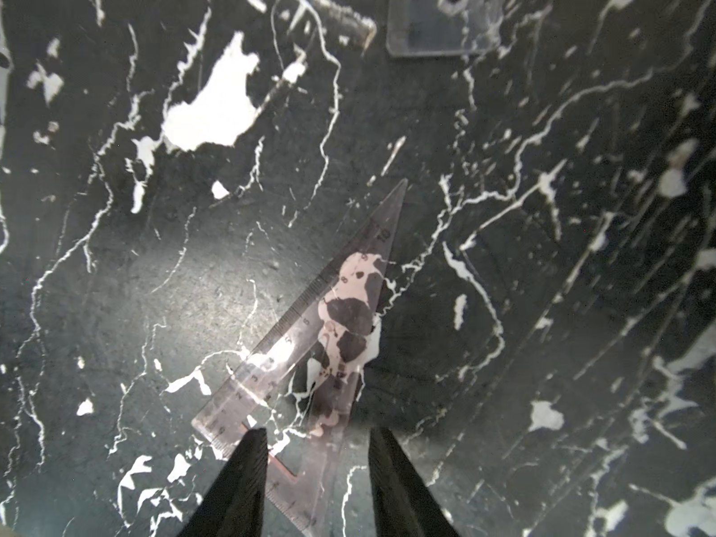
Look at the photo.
Let me know the depth of the surface at column 16, row 495. Use centimetres. A rough figure will do. Say it as you would aloud.

thirteen centimetres

What's the distance from my viewpoint to the surface at column 598, row 226 (centimetres)? A rough figure will do. Say it as you would aloud.

ten centimetres

depth from camera for the surface at column 432, row 195
Use centimetres. A rough figure will do. Say it as you would aloud.

ten centimetres

Estimate depth: the surface at column 155, row 379. Use centimetres. A rough figure will do. Say it as you would aloud.

eleven centimetres

What distance is the surface at column 99, row 172 from the camera at (centimetres)? A rough figure will do. Say it as you would aloud.

ten centimetres

What's the distance from my viewpoint to the surface at column 243, row 411 (centimetres)? A rough figure will do. Say it as you would aloud.

eleven centimetres

How far is the surface at column 553, row 421 from me, looking through this camera (centimetres)? A rough figure will do. Say it as you would aloud.

eleven centimetres

